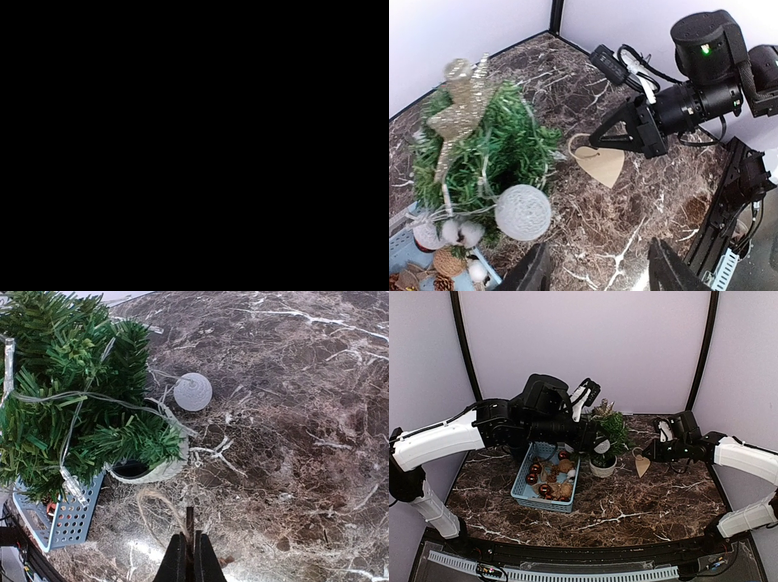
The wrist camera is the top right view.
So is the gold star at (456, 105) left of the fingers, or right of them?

left

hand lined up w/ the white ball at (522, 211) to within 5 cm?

no

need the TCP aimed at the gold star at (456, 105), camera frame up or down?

up

